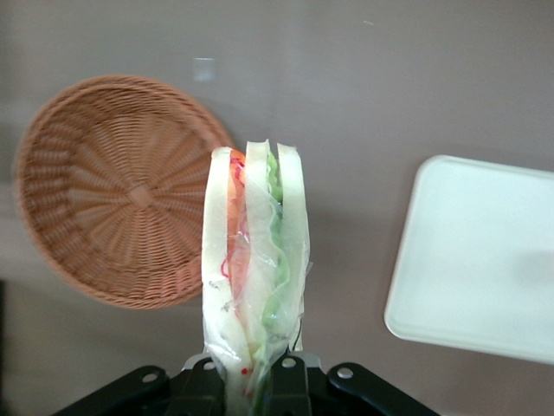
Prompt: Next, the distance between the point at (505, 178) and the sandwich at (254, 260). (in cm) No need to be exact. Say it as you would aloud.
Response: forty-five centimetres

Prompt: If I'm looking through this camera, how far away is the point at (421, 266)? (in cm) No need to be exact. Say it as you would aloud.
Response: forty-seven centimetres

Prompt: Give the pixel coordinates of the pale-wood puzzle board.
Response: can't see any pale-wood puzzle board

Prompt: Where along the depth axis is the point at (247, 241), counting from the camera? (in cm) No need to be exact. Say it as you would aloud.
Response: thirteen centimetres

